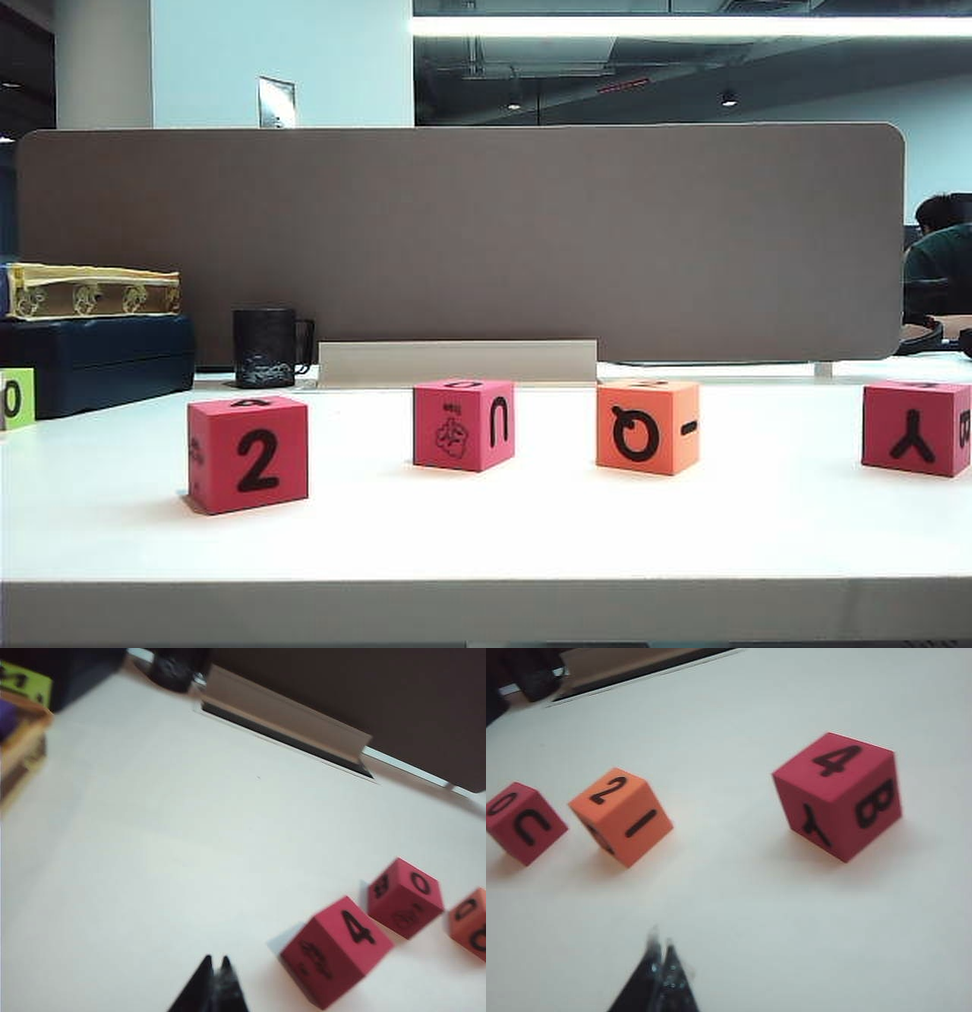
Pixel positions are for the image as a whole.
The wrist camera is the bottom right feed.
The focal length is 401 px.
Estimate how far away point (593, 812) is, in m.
0.298
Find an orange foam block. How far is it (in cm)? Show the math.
Pixel: (622, 816)
Opposite edges: (597, 780), (651, 849)
Apparent size = sqrt((651 - 597)**2 + (849 - 780)**2) = 88 px
Physical size ~ 7.1 cm
Depth = focal length * physical size / apparent size = 401 * 7.1 / 88 = 32.4 cm
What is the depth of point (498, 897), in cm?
34.9
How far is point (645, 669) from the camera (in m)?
0.697
